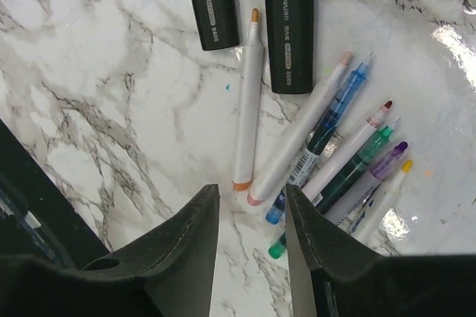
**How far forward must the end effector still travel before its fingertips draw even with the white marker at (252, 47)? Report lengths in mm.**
100 millimetres

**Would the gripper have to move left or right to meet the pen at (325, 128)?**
right

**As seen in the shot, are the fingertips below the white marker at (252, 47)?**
yes

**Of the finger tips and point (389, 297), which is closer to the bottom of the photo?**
point (389, 297)

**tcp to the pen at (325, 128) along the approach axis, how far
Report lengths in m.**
0.064 metres

